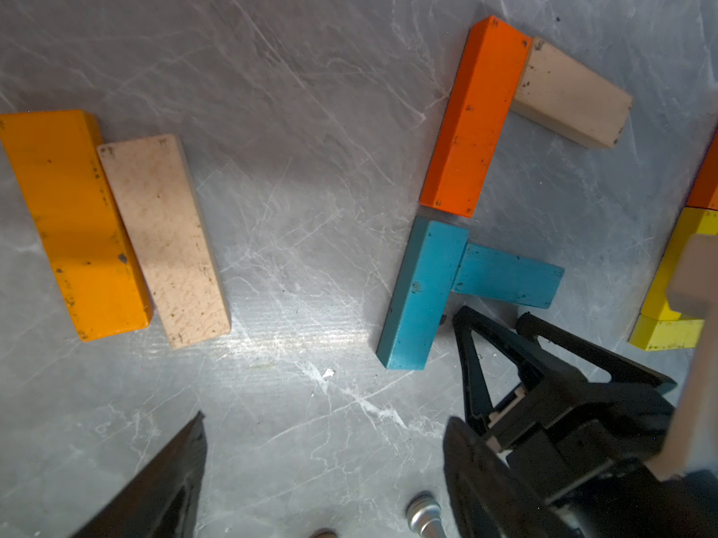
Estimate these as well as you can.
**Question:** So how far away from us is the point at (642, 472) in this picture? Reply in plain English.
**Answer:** Approximately 138 mm.

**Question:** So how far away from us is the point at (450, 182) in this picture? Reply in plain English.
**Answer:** Approximately 170 mm.

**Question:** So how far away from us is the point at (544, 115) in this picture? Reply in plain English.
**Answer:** Approximately 184 mm.

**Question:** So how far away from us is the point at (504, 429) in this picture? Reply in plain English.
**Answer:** Approximately 155 mm.

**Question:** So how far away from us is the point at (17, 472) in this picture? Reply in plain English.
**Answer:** Approximately 139 mm.

